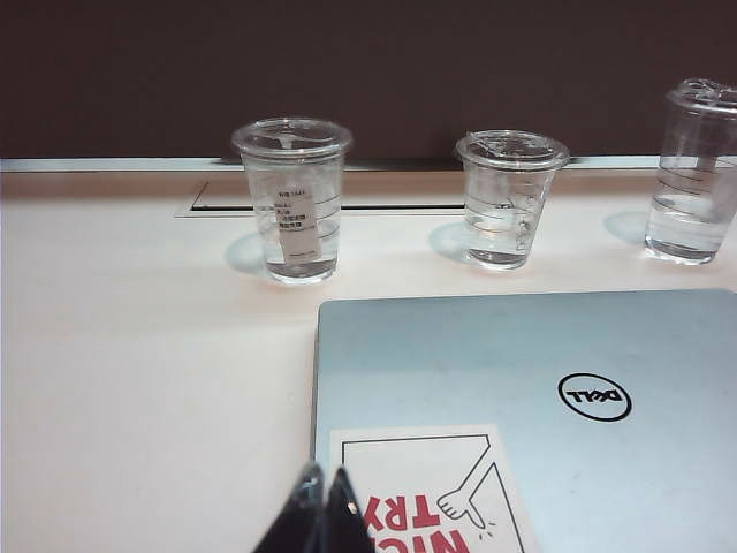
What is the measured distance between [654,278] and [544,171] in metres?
0.150

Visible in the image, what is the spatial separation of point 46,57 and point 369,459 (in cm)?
61.5

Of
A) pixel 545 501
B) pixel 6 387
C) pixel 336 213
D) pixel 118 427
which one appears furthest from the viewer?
pixel 336 213

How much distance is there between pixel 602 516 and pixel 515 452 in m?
0.048

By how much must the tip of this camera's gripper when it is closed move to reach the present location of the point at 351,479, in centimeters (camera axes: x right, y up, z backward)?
(-0.4, -6.1, -16.2)

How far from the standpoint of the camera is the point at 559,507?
0.245m

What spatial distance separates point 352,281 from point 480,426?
0.203m

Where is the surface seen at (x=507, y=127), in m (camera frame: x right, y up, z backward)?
(0.169, 0.197, -0.687)

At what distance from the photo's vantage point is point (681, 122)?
447 millimetres

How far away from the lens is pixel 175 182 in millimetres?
661

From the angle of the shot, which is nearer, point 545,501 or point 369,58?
point 545,501

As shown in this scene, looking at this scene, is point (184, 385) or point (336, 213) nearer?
point (184, 385)

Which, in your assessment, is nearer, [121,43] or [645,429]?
[645,429]

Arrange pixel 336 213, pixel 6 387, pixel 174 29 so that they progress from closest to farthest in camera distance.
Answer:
pixel 6 387 < pixel 336 213 < pixel 174 29

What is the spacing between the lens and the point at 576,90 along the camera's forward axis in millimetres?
665

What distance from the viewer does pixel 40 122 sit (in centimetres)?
64.6

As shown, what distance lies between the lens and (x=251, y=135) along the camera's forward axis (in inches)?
16.26

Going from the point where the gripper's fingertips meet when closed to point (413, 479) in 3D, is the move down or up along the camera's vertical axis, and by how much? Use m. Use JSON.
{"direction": "down", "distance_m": 0.061}

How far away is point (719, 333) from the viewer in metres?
0.364

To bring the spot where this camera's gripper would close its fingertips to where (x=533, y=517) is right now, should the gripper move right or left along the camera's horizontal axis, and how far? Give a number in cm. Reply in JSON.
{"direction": "right", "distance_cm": 8.0}

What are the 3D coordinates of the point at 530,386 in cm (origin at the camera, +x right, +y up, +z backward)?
(9.1, -6.5, -31.5)

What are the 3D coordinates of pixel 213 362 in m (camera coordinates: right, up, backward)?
(-0.112, -0.058, -0.358)

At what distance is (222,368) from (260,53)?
1.378 ft

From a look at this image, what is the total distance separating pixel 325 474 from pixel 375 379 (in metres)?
0.073

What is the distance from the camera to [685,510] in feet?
0.802

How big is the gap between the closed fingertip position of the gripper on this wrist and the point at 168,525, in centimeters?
19.8

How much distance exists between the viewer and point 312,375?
0.348 meters
